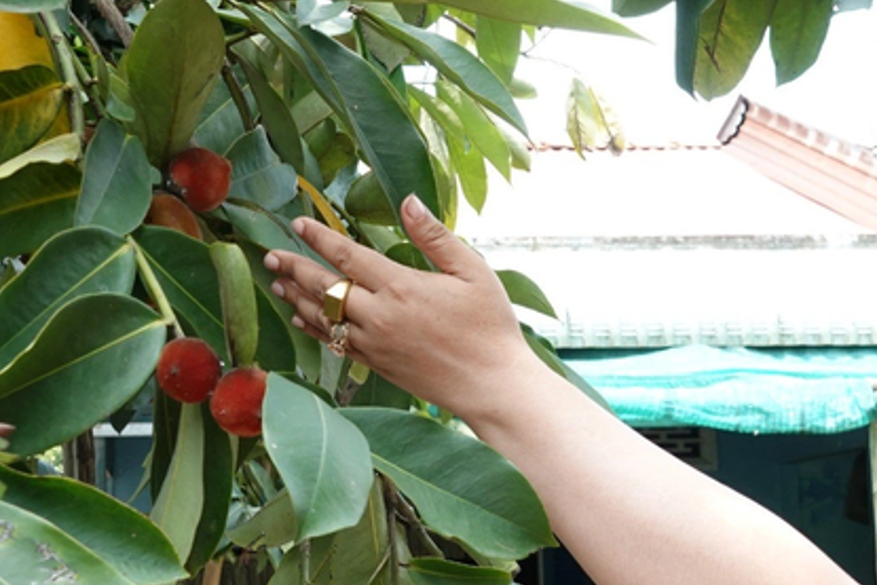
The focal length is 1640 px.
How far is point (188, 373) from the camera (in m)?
0.710
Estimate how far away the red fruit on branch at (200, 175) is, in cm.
77.5
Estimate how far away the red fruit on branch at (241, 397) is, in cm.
72.2
